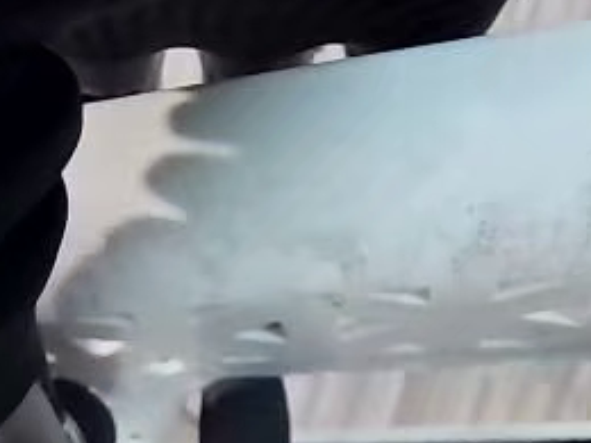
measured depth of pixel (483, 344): 9cm
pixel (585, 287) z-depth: 8cm
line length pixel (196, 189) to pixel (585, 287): 5cm
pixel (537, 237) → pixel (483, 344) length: 2cm
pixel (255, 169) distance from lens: 8cm
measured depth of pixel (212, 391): 11cm
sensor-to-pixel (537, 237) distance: 8cm
